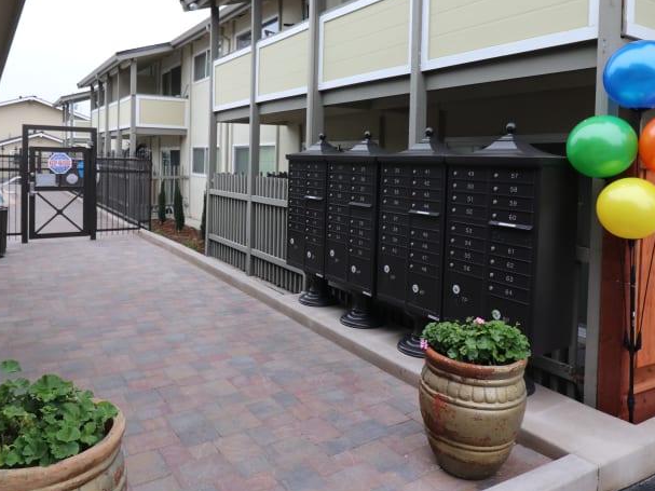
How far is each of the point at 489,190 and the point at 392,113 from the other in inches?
220

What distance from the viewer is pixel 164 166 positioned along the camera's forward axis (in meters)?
23.2

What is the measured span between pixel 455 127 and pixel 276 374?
5.22 metres

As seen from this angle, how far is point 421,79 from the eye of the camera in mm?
6281

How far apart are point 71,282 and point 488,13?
7.14 meters

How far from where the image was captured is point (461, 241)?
16.9 feet

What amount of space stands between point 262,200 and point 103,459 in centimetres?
713

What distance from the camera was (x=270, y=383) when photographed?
5.37 metres

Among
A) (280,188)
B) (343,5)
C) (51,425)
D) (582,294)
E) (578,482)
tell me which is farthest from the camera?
(280,188)

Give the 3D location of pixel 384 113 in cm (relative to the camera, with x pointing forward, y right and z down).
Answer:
(1030, 94, -216)

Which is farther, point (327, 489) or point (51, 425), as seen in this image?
point (327, 489)

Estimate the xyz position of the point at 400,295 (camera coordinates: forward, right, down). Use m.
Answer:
(5.95, 0.70, 0.47)

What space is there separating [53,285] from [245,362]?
4.66 m

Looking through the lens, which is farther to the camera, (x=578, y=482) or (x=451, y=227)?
(x=451, y=227)

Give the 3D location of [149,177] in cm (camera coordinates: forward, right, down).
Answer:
(1601, -444, -171)

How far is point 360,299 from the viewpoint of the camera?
687cm

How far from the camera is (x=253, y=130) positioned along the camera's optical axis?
983 cm

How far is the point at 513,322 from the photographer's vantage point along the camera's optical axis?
4651 millimetres

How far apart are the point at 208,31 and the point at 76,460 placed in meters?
16.2

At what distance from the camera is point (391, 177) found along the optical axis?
6062mm

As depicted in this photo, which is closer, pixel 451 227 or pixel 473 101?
pixel 451 227

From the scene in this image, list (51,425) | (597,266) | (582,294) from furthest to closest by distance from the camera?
(582,294) > (597,266) > (51,425)

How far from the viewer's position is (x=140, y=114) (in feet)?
65.0
